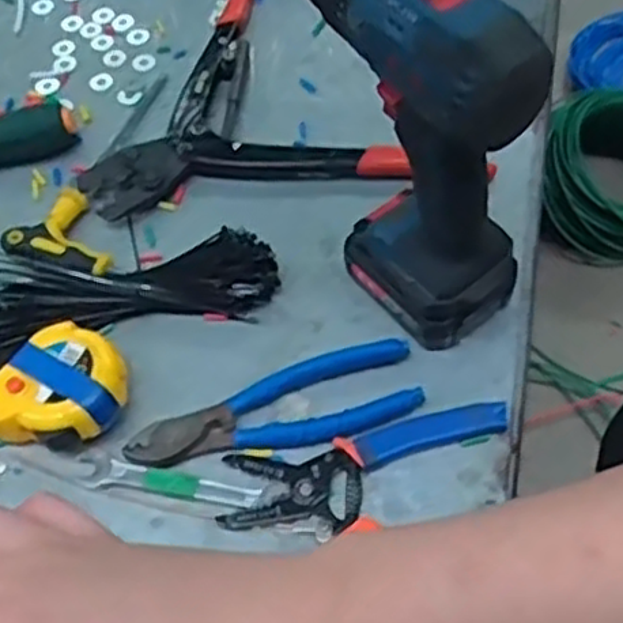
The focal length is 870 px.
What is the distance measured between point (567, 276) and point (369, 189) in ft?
1.858

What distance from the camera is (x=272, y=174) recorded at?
23.63 inches

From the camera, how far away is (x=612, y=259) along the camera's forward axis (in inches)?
42.04

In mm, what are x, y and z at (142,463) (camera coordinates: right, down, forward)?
(-93, 84, 490)

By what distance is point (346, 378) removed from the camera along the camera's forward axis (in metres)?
0.507

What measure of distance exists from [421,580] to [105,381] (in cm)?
27.8

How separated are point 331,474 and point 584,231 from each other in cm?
70.1

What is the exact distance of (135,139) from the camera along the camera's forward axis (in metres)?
0.621

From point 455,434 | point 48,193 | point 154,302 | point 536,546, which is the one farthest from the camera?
point 48,193

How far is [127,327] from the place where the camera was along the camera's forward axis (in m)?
0.547

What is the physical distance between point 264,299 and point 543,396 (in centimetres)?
55.0

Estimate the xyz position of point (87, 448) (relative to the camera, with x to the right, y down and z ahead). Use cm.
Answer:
(-12.7, 7.8, 50.4)

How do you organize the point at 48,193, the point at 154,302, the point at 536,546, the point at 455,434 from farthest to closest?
the point at 48,193
the point at 154,302
the point at 455,434
the point at 536,546

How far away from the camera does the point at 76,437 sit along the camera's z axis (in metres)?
0.489

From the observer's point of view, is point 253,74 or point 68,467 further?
point 253,74

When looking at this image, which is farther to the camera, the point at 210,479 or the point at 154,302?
the point at 154,302

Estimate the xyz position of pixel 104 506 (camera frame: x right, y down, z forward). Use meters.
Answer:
(-0.112, 0.106, 0.481)

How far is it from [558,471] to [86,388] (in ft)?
2.093

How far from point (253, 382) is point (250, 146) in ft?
0.596

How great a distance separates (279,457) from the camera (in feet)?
1.586

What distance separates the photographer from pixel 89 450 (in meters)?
0.503

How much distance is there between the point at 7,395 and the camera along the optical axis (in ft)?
1.617

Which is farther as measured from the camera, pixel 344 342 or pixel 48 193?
pixel 48 193
